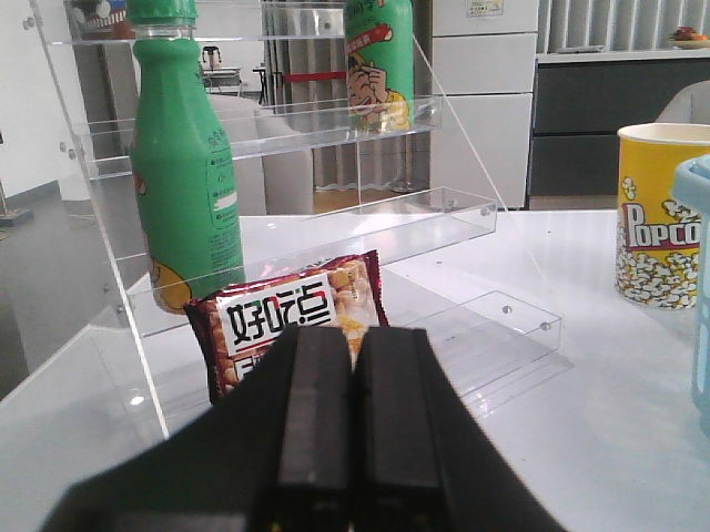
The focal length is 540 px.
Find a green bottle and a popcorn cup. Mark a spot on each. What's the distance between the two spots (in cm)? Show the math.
Green bottle: at (183, 178), depth ≈ 34.8 cm
Popcorn cup: at (660, 216), depth ≈ 53.4 cm
Offset across the image ≈ 40.7 cm
Depth offset = 53.4 - 34.8 = 18.6 cm
Straight-line distance = √(offset across the image² + depth offset²) = √(40.7² + 18.6²) = 44.7 cm
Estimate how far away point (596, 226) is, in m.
0.819
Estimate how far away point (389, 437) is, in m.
0.077
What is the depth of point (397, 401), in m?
0.086
